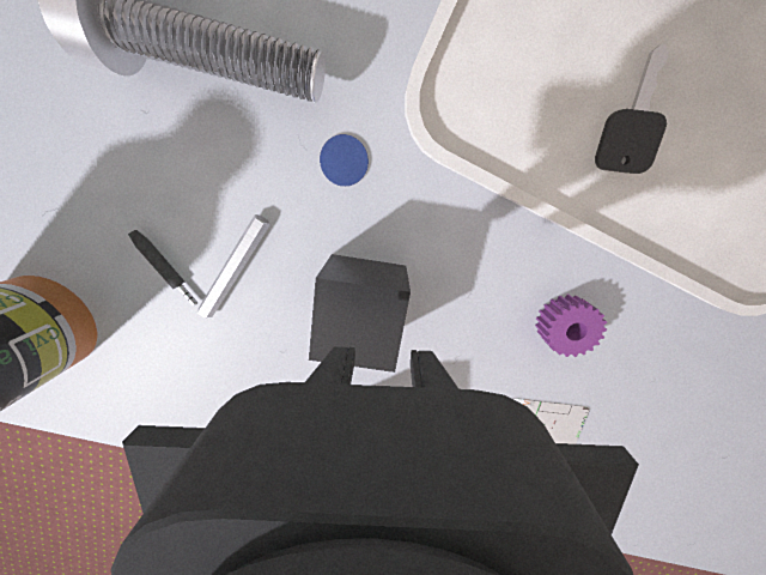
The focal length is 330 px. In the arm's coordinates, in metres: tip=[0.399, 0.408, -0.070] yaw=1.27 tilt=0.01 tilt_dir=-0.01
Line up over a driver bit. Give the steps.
Driver bit: pixel (233, 265)
Going straight down, the gripper lands at: (383, 328)
Gap right in the image ≈ -0.083 m
Gap up in the image ≈ 0.017 m
Image right, in the arm's axes = (cos(yaw), sin(yaw)) = (cos(1.27), sin(1.27)) = (0.296, 0.955)
Image up, in the arm's axes = (-sin(yaw), cos(yaw)) = (-0.955, 0.296)
Move = gap right × image right + gap up × image up = -0.083 × (0.296, 0.955) + 0.017 × (-0.955, 0.296) = (-0.041, -0.074) m
Target = tip + move = (0.399, 0.408) + (-0.041, -0.074) = (0.358, 0.334) m
Length of the move = √((-0.041)² + (-0.074)²) = 0.085 m
Lined up before the move (within 0.02 m)? 0.085 ≥ 0.02, so no
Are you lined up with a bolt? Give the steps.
Bolt: pixel (181, 43)
Going straight down, the gripper lands at: (383, 328)
Gap right in the image ≈ -0.083 m
Gap up in the image ≈ 0.112 m
Image right, in the arm's axes = (cos(yaw), sin(yaw)) = (cos(1.27), sin(1.27)) = (0.296, 0.955)
Image up, in the arm's axes = (-sin(yaw), cos(yaw)) = (-0.955, 0.296)
Move = gap right × image right + gap up × image up = -0.083 × (0.296, 0.955) + 0.112 × (-0.955, 0.296) = (-0.132, -0.046) m
Target = tip + move = (0.399, 0.408) + (-0.132, -0.046) = (0.267, 0.362) m
Length of the move = √((-0.132)² + (-0.046)²) = 0.140 m
Lined up (within 0.02 m)? 0.140 ≥ 0.02, so no
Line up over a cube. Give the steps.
Cube: pixel (360, 310)
Going straight down, the gripper lands at: (383, 328)
Gap right in the image ≈ -0.011 m
Gap up in the image ≈ 0.008 m
Image right, in the arm's axes = (cos(yaw), sin(yaw)) = (cos(1.27), sin(1.27)) = (0.296, 0.955)
Image up, in the arm's axes = (-sin(yaw), cos(yaw)) = (-0.955, 0.296)
Move = gap right × image right + gap up × image up = -0.011 × (0.296, 0.955) + 0.008 × (-0.955, 0.296) = (-0.011, -0.008) m
Target = tip + move = (0.399, 0.408) + (-0.011, -0.008) = (0.388, 0.400) m
Length of the move = √((-0.011)² + (-0.008)²) = 0.014 m
Lined up before the move (within 0.02 m)? 0.014 < 0.02, so yes
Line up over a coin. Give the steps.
Coin: pixel (344, 159)
Going straight down, the gripper lands at: (383, 328)
Gap right in the image ≈ -0.023 m
Gap up in the image ≈ 0.073 m
Image right, in the arm's axes = (cos(yaw), sin(yaw)) = (cos(1.27), sin(1.27)) = (0.296, 0.955)
Image up, in the arm's axes = (-sin(yaw), cos(yaw)) = (-0.955, 0.296)
Move = gap right × image right + gap up × image up = -0.023 × (0.296, 0.955) + 0.073 × (-0.955, 0.296) = (-0.077, 0.000) m
Target = tip + move = (0.399, 0.408) + (-0.077, 0.000) = (0.322, 0.408) m
Length of the move = √((-0.077)² + 0.000²) = 0.077 m
Lined up before the move (within 0.02 m)? 0.077 ≥ 0.02, so no
